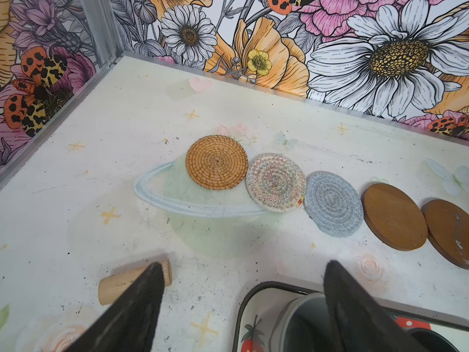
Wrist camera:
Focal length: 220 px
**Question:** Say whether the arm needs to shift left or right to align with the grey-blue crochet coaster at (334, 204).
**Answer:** Hmm, right.

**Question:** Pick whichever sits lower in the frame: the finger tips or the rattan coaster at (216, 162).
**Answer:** The finger tips are lower in the frame.

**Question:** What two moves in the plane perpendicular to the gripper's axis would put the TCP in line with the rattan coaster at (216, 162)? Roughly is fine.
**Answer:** The in-plane displacement from the gripper axis to the rattan coaster at (216, 162) amounts to 46 millimetres to the left and 96 millimetres down.

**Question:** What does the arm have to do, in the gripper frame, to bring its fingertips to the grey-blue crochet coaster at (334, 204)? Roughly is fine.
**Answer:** It's 154 millimetres to the right, 150 millimetres down and 227 millimetres forward.

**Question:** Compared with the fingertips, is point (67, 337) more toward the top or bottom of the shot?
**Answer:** Point (67, 337) is nearer the bottom of the shot than the fingertips.

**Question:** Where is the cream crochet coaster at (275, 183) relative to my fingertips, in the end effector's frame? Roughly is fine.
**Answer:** The fingertips will meet the cream crochet coaster at (275, 183) after a gripper-frame move of 55 millimetres to the right, 124 millimetres down and 248 millimetres forward.

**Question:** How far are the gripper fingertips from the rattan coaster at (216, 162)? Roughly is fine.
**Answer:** That's about 289 millimetres.

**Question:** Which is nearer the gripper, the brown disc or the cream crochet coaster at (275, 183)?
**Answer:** Should be the cream crochet coaster.

